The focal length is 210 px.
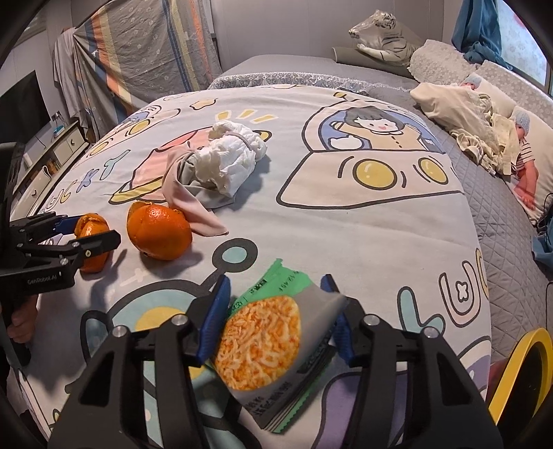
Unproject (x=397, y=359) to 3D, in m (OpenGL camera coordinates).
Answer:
(0.048, -0.053, -0.061)

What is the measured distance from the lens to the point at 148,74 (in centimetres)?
126.5

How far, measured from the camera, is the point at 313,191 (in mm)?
184

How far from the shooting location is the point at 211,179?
172mm

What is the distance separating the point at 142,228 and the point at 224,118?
23.9 centimetres

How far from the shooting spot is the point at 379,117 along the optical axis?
27.5 centimetres

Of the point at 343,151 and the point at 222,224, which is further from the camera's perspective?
the point at 343,151

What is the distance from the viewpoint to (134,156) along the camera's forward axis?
253 millimetres

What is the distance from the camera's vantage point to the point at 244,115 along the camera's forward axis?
0.974 feet

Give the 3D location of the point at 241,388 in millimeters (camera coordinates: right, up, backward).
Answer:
(-13, -62, -61)

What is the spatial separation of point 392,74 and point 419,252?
180.6 centimetres

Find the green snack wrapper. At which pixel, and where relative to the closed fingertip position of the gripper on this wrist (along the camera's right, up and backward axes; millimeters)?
(273, 342), offset (-2, -8, 57)

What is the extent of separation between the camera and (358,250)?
0.143 meters

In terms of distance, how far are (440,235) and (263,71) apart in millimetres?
1297

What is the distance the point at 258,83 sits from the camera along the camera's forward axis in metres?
1.011

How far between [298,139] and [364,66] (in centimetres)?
173.0

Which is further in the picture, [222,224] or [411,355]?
[222,224]

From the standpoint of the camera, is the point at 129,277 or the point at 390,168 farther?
the point at 390,168
